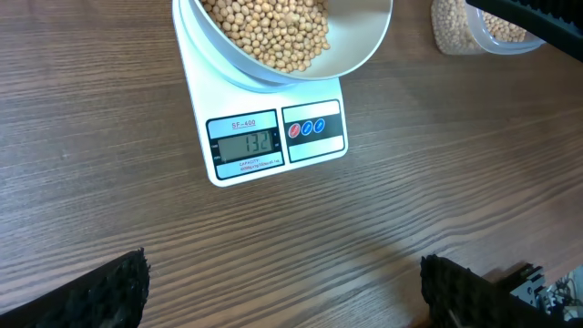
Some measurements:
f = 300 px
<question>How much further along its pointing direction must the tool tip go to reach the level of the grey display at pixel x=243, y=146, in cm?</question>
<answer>18.2 centimeters.</answer>
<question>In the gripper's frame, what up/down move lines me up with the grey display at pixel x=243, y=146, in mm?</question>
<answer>33 millimeters down.</answer>
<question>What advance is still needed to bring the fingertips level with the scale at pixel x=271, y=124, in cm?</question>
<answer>20.0 centimeters.</answer>
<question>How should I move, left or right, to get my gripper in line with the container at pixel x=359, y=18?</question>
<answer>Right.</answer>
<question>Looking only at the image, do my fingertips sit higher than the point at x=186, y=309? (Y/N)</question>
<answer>Y.</answer>
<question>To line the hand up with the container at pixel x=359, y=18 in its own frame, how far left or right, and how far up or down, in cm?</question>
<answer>6.0 centimeters to the right / 7.4 centimeters up.</answer>
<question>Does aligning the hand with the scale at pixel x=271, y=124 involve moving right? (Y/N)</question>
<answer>N.</answer>
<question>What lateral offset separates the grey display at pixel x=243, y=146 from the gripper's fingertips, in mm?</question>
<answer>44 millimeters to the left.</answer>
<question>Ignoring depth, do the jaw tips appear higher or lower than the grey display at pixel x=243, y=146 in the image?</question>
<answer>Lower.</answer>
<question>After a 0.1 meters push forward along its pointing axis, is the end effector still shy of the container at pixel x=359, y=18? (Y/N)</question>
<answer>Y.</answer>
